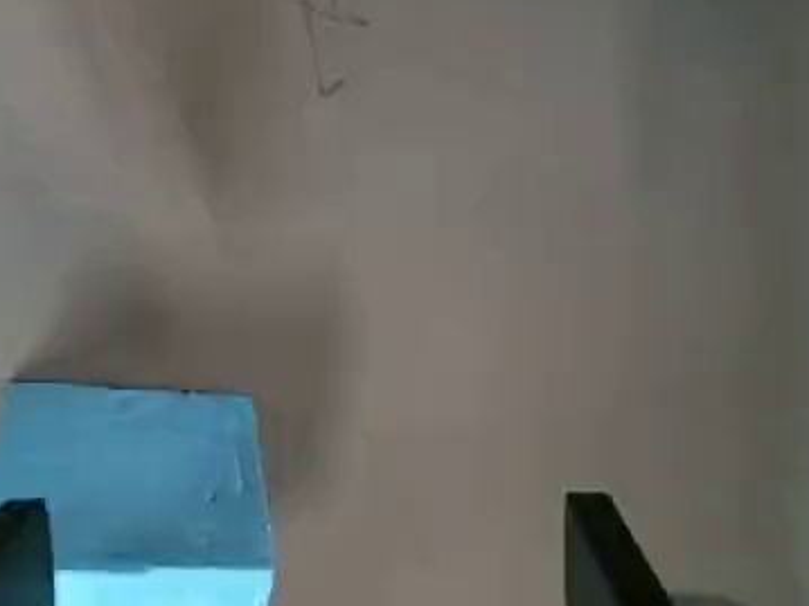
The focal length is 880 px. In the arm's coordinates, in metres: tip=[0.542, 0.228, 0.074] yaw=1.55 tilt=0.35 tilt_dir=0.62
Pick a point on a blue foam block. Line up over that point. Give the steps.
Blue foam block: at (147, 474)
Spot straight below the gripper: (270, 306)
Gap right in the picture ≈ -0.033 m
Gap up in the picture ≈ -0.020 m
Picture right, in the arm's axes = (cos(yaw), sin(yaw)) = (cos(1.55), sin(1.55)) = (0.021, 1.000)
Picture up, in the arm's axes = (-sin(yaw), cos(yaw)) = (-1.000, 0.021)
Move = gap right × picture right + gap up × picture up = -0.033 × (0.021, 1.000) + (-0.020) × (-1.000, 0.021) = (0.019, -0.033) m
Target = tip + move = (0.542, 0.228) + (0.019, -0.033) = (0.561, 0.195) m
Length of the move = √(0.019² + (-0.033)²) = 0.038 m
Already lined up (within 0.02 m)? 0.038 ≥ 0.02, so no
